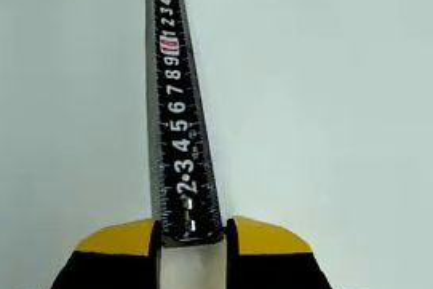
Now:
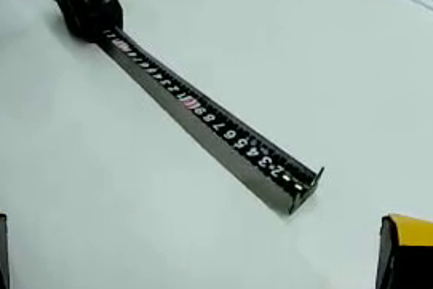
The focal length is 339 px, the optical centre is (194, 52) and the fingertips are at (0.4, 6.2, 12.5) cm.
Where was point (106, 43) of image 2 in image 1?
out of view
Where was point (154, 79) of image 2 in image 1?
[158, 2]
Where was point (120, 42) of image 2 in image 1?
out of view
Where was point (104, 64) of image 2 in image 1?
out of view
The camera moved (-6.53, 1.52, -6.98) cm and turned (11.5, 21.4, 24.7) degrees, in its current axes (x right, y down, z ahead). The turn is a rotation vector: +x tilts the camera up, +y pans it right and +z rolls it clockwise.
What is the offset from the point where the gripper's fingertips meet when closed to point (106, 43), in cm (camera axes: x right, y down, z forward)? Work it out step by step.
In image 1: out of view, so can't triangulate
Depth by eye ≈ 29.6 cm
Right of the camera ≈ -7.9 cm
Down from the camera ≈ -0.8 cm
Offset = (right, down, depth) - fingertips = (-7.9, -0.8, 29.6) - (0.4, 6.2, 12.5) = (-8.3, -7.0, 17.1) cm
Between the fingers? no
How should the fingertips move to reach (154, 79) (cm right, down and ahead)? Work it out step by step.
In image 1: (158, 2)
Lens distortion: small
Without the rotation = (158, 2) rotated by (-11.5, -21.4, -24.7) degrees = (17, 119)
Shift in x = 17 - 154 = -137 px
Pixels from centre = 17 - 194 = -177 px
Depth = (focal length · move right - pixels from centre · move ahead) / shift = (339 · (-6.53) - (-177) · (-6.98)) / (-137) = (-2213.67 - 1235.46) / (-137) = -3449.13 / (-137) = 25.2 cm
Right of the camera = (x - centre x) · depth / focal length = (154 - 194) · 25.2 / 339 = -3.0 cm
Down from the camera = (y - centre y) · depth / focal length = (79 - 52) · 25.2 / 339 = 2.0 cm
Offset = (right, down, depth) - fingertips = (-3.0, 2.0, 25.2) - (0.4, 6.2, 12.5) = (-3.4, -4.2, 12.7) cm
Between the fingers? no
